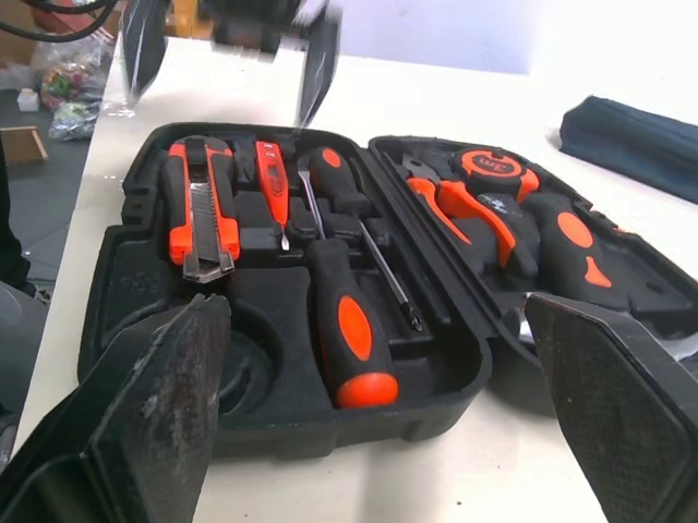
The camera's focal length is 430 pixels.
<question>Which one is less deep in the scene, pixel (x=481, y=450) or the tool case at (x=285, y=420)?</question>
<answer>The tool case at (x=285, y=420).</answer>
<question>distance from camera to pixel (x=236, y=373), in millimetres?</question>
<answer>146mm.</answer>
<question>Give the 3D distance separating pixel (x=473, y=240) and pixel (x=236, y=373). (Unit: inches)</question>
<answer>5.7in.</answer>
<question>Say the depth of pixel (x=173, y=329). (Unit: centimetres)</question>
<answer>7.2cm.</answer>
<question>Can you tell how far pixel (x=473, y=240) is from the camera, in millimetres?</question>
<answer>233mm.</answer>
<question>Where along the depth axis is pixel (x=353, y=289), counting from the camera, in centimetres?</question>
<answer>17.8cm.</answer>
